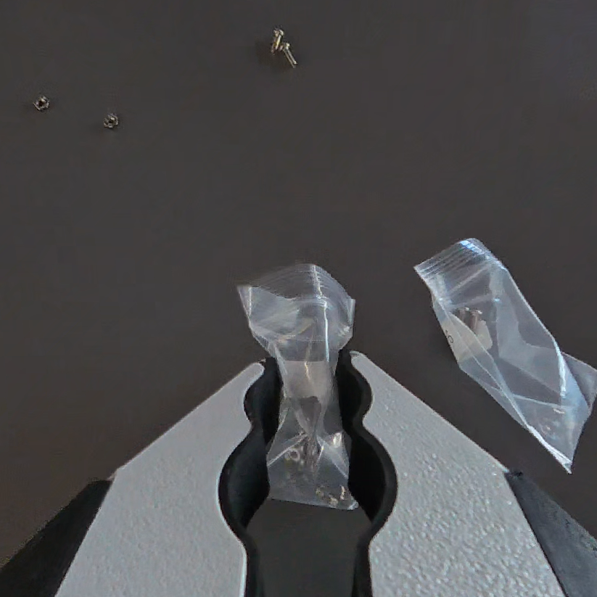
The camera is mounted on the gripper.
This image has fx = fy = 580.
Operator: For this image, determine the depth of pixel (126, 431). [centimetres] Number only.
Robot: 15.3
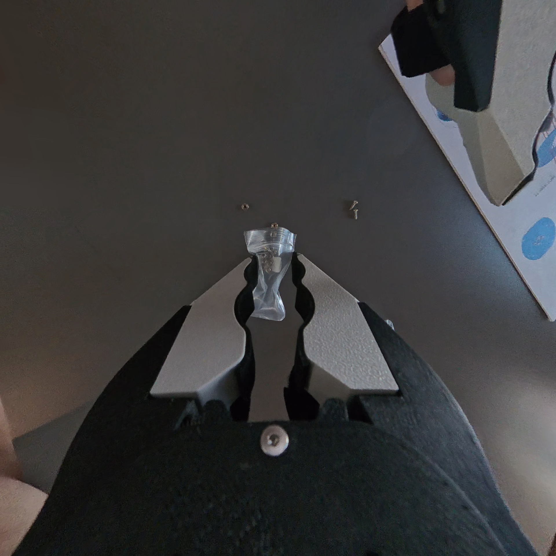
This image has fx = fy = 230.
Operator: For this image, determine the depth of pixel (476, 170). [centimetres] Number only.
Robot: 11.3
